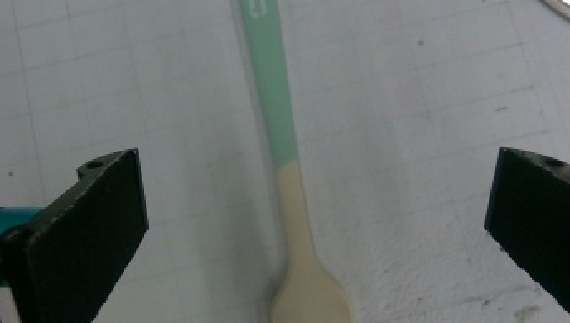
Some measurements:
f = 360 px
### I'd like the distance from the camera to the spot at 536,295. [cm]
15.0

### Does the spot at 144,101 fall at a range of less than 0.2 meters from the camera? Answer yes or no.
Yes.

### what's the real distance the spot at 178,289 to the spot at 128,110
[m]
0.078

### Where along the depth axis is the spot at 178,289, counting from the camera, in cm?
14.9

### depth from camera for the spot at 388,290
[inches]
5.9

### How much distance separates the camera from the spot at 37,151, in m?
0.151

